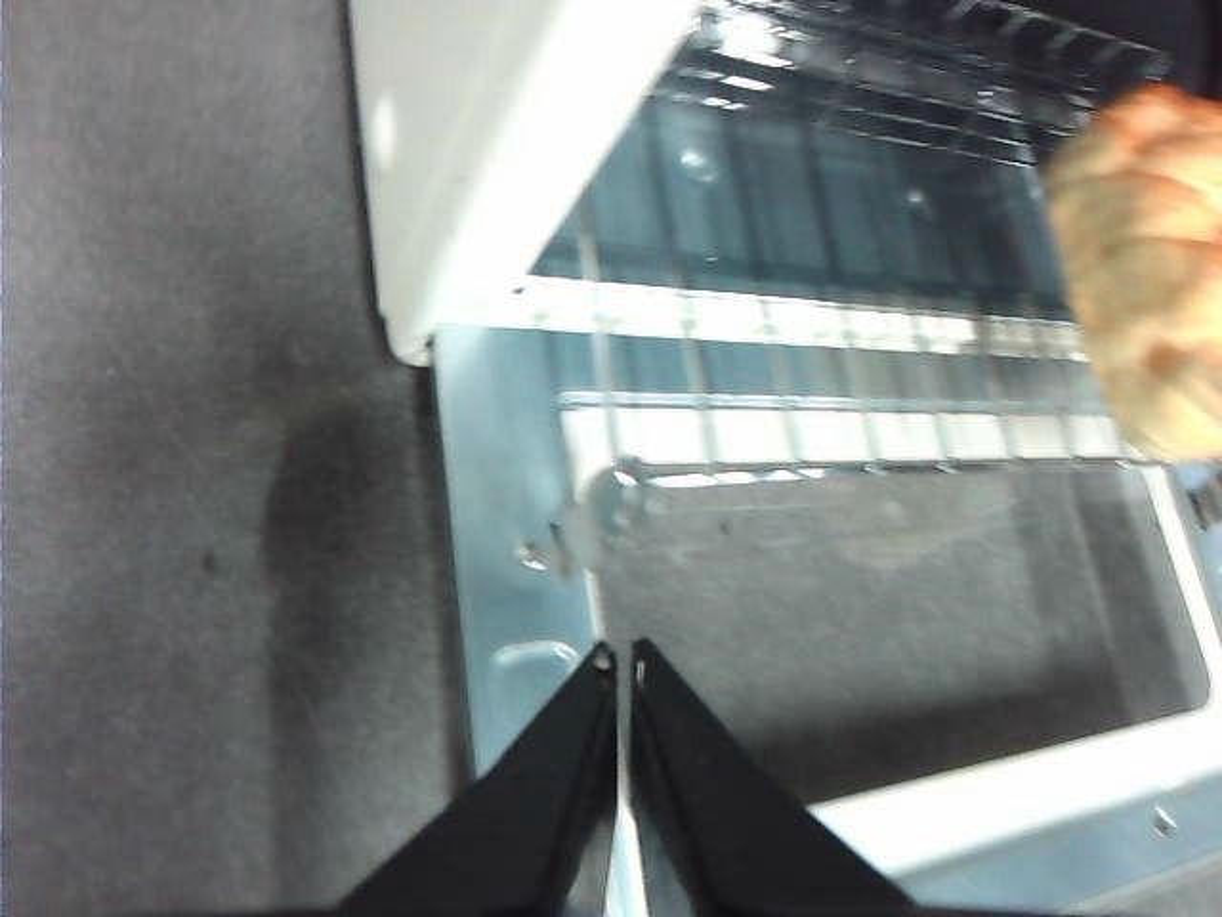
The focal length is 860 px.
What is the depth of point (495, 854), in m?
0.074
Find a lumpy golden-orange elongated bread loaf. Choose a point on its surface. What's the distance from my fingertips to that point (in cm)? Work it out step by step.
Where the fingertips would meet: at (632, 667), depth ~ 12.3 cm
Lumpy golden-orange elongated bread loaf: at (1135, 182), depth ~ 24.0 cm
Ahead = object depth - fingertip depth = 24.0 - 12.3 = 11.7 cm
Right of the fingertips ~ 13.9 cm
Down from the fingertips ~ -10.6 cm
Straight-line distance = sqrt(ahead**2 + right**2 + down**2) = sqrt(11.7**2 + 13.9**2 + (-10.6)**2) = 21.0 cm
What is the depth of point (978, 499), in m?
0.330
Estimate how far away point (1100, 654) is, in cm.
33.1
